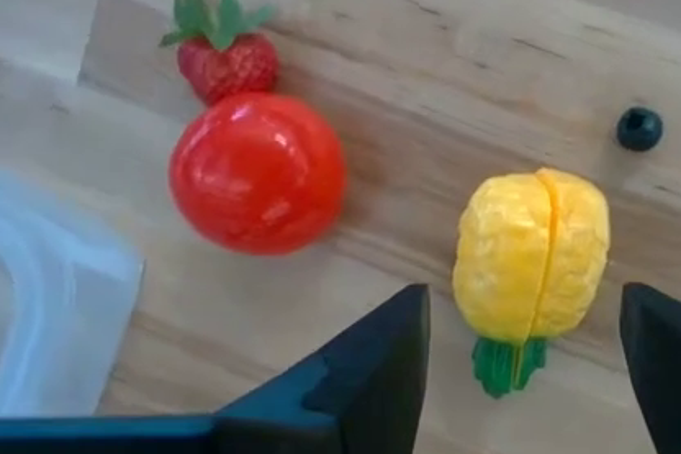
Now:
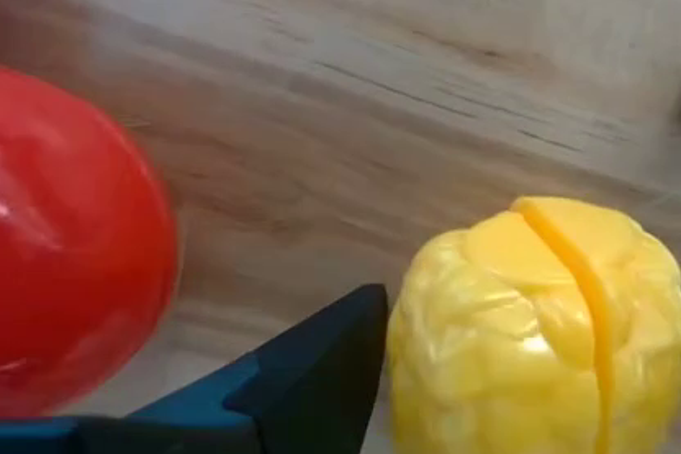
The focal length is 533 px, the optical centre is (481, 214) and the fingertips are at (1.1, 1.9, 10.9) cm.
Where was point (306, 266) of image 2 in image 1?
[407, 212]
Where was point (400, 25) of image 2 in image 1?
[462, 88]
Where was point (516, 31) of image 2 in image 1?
[521, 92]
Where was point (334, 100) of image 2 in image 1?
[428, 125]
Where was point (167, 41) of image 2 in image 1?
[352, 92]
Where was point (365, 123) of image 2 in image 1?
[442, 137]
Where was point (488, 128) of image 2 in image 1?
[507, 143]
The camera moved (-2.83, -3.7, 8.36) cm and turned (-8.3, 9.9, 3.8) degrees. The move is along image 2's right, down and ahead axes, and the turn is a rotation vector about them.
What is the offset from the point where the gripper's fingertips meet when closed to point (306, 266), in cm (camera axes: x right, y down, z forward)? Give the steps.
In image 1: (407, 212)
Lens distortion: small
With the camera's turn undone = (407, 212) rotated by (8.3, -9.9, -3.8) degrees = (306, 141)
Shift in y = 141 − 266 = -125 px
Pixels from centre = 141 − 214 = -73 px
Depth = (focal length × move down − pixels from centre × move ahead) / shift = (533 × (-3.7) − (-73) × 8.36) / (-125) = (-1972.1 − (-610.28)) / (-125) = -1361.82 / (-125) = 10.9 cm
Right of the camera = (x − centre x) × depth / focal length = (306 − 481) × 10.9 / 533 = -3.6 cm
Down from the camera = (y − centre y) × depth / focal length = (266 − 214) × 10.9 / 533 = 1.1 cm
From the fingertips = (right, down, depth) − fingertips = (-3.6, 1.1, 10.9) − (1.1, 1.9, 10.9) = (-4.7, -0.8, 0.0) cm
Would closing now pinch that exact spot? maybe
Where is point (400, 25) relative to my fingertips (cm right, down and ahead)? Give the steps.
In image 1: (462, 88)
Lens distortion: small
With the camera's turn undone = (462, 88) rotated by (8.3, -9.9, -3.8) degrees = (353, 4)
Shift in x = 353 − 400 = -47 px
Pixels from centre = 353 − 481 = -128 px
Depth = (focal length × move right − pixels from centre × move ahead) / shift = (533 × (-2.83) − (-128) × 8.36) / (-47) = (-1508.39 − (-1070.08)) / (-47) = -438.31 / (-47) = 9.3 cm
Right of the camera = (x − centre x) × depth / focal length = (400 − 481) × 9.3 / 533 = -1.4 cm
Down from the camera = (y − centre y) × depth / focal length = (25 − 214) × 9.3 / 533 = -3.3 cm
From the fingertips = (right, down, depth) − fingertips = (-1.4, -3.3, 9.3) − (1.1, 1.9, 10.9) = (-2.5, -5.2, -1.6) cm
Would closing now pinch that exact spot? no
